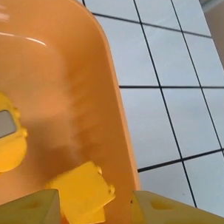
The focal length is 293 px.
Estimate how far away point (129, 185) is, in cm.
23.4
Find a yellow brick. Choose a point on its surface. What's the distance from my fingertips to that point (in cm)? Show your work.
Where the fingertips would meet: at (95, 204), depth ≈ 9.4 cm
Yellow brick: at (80, 194), depth ≈ 19.7 cm
Ahead = object depth - fingertip depth = 19.7 - 9.4 = 10.3 cm
Right of the fingertips ≈ -0.8 cm
Down from the fingertips ≈ 3.1 cm
Total distance = sqrt(ahead^2 + right^2 + down^2) = sqrt(10.3^2 + (-0.8)^2 + 3.1^2) = 10.8 cm
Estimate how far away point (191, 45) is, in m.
0.49
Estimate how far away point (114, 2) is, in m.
0.41
